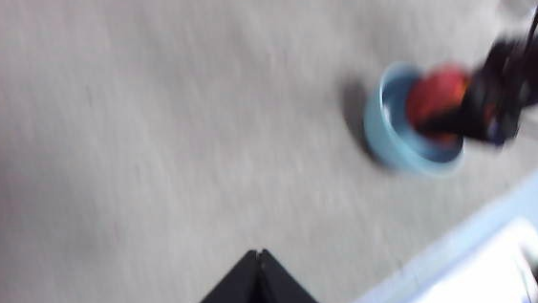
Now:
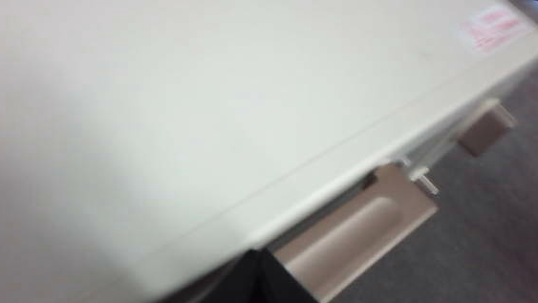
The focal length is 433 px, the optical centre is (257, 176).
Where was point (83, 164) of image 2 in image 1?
out of view
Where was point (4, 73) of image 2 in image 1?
out of view
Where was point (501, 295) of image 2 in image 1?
[354, 45]
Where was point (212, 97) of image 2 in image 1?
out of view
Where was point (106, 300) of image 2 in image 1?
out of view
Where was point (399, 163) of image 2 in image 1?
out of view
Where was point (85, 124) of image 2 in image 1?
out of view
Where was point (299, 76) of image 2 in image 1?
out of view
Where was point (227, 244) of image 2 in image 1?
out of view
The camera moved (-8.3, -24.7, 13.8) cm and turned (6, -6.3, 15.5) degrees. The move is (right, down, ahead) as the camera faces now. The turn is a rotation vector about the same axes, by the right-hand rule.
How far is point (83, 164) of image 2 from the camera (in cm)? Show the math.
Same point in image 1: out of view, so can't triangulate
Depth ≈ 13.7 cm
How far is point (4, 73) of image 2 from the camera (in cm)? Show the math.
Same point in image 1: out of view, so can't triangulate
Depth ≈ 15.1 cm
